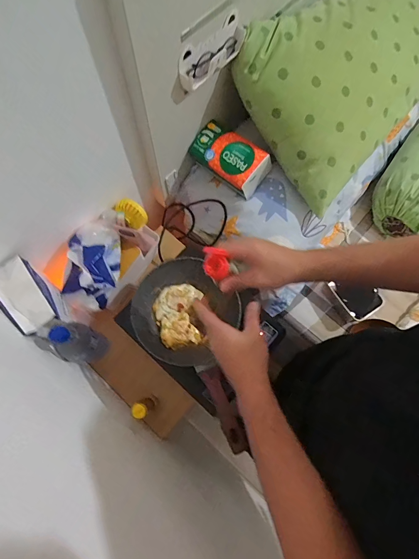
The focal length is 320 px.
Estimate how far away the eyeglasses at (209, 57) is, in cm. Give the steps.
Edge pixels: (188, 73), (237, 40)
Actual size ≈ 11.5 cm
Size in pixels = sqrt((237 - 188)^2 + (73 - 40)^2) = 59 px
Depth = focal length * actual size / size in pixels = 320 * 11.5 / 59 = 62.4 cm
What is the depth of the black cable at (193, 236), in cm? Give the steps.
Edge pixels: (160, 225), (226, 225)
Actual size ≈ 18.3 cm
Size in pixels = 226 - 160 = 66 px
Depth = focal length * actual size / size in pixels = 320 * 18.3 / 66 = 88.7 cm
